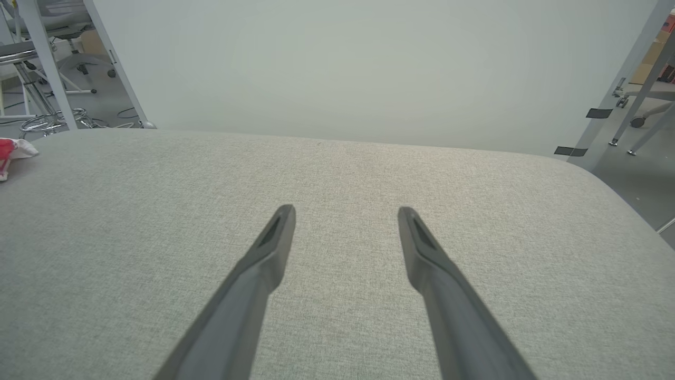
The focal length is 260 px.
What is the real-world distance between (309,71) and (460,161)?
402mm

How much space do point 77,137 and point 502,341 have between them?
0.707 metres

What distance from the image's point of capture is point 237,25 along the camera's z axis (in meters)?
0.575

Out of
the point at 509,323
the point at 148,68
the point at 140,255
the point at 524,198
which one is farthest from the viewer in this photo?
the point at 148,68

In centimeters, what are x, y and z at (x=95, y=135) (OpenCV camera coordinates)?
(-47.7, -10.5, 49.1)

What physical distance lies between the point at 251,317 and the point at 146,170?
39.9 centimetres

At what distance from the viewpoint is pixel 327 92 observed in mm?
627

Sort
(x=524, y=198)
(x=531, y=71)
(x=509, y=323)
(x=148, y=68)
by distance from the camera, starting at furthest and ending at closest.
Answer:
(x=148, y=68)
(x=531, y=71)
(x=524, y=198)
(x=509, y=323)

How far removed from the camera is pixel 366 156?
412mm

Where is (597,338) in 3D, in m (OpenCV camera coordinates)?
(0.205, 0.119, 0.193)

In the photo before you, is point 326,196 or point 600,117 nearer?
point 326,196

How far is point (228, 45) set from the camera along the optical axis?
60.8 cm

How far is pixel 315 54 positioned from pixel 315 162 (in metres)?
0.325

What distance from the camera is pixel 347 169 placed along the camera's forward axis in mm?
372

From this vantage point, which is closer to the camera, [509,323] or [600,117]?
[509,323]

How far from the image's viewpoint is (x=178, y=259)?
0.247 m

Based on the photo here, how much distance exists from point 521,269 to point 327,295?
185 millimetres

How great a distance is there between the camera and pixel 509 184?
35.1 centimetres

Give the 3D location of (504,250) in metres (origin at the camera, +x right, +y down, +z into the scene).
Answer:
(0.169, 0.062, 0.259)

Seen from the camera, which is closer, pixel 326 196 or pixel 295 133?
pixel 326 196

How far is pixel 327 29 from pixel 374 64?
0.121 metres

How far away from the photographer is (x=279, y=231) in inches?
3.62

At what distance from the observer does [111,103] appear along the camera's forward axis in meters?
1.712
